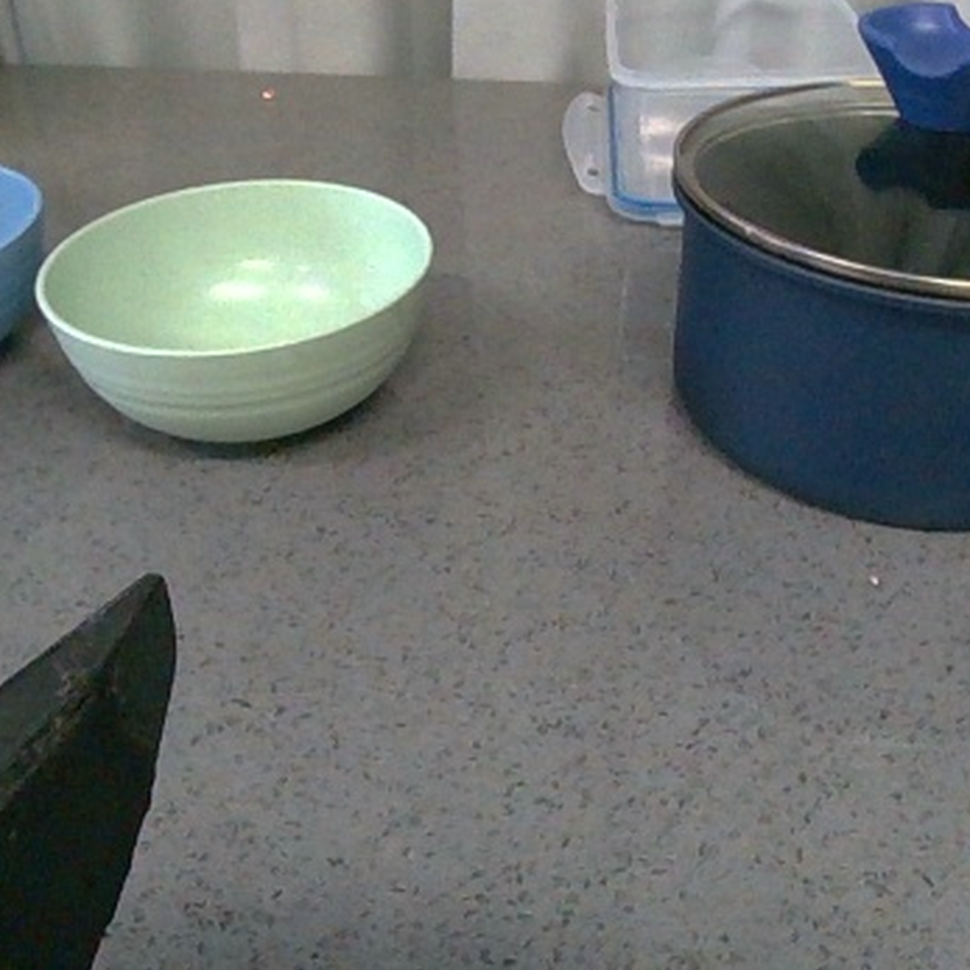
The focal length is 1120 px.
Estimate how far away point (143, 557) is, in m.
0.339
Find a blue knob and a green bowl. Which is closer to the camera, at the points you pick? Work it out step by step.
Blue knob: at (949, 71), depth ≈ 32.8 cm
Green bowl: at (247, 308), depth ≈ 44.2 cm
Comparison: 32.8 < 44.2
Closer: blue knob
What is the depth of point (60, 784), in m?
0.079
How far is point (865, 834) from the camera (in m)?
0.256
